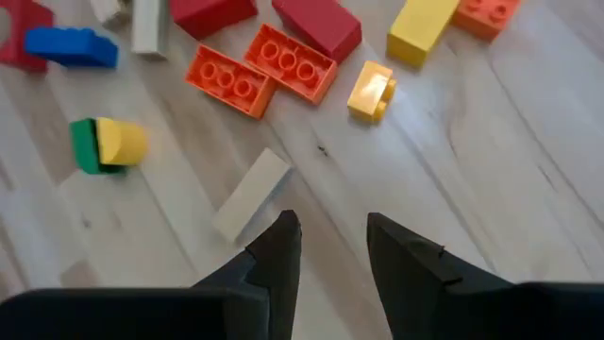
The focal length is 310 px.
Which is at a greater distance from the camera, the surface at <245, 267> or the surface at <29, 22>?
surface at <29, 22>

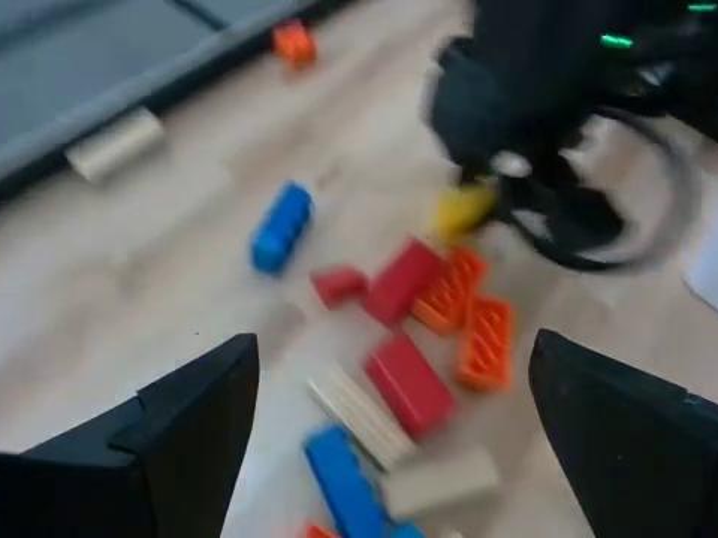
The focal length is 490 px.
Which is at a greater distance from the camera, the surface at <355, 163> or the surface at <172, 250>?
surface at <355, 163>

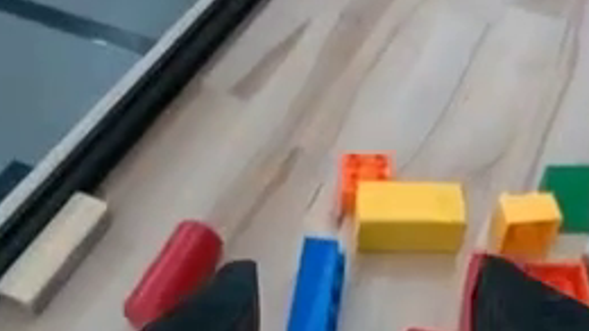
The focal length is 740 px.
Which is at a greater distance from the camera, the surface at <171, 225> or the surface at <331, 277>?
surface at <171, 225>

